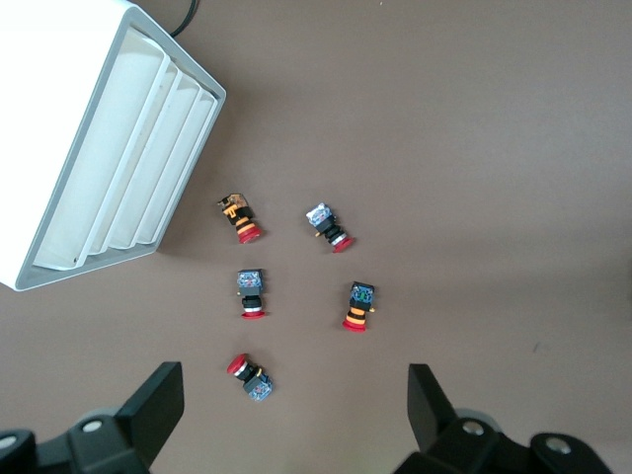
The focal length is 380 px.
How much farther than pixel x=40, y=219 is pixel x=252, y=128 from the camera? Tell me briefly. 0.257 m, approximately.
I want to know how far pixel x=187, y=333 is from the camera. Answer in a sentence. It's 0.650 m away.
Who's closer to the camera, pixel x=88, y=63 or pixel x=492, y=311? Answer in a sentence. It looks like pixel x=88, y=63 is nearer.
Find the distance between pixel x=154, y=455 and the camera. Answer in a sentence. I'd say 0.128 m.
Camera-to-pixel x=324, y=180 range? Answer in a sentence. Pixel x=324, y=180 sits about 0.611 m away.
Pixel x=492, y=311 and pixel x=154, y=455: distance? Tell me briefly. About 0.601 m, straight-line.
Measure how far pixel x=187, y=333 and pixel x=88, y=63 are from each other. Answer in a sentence. It comes to 0.447 m.
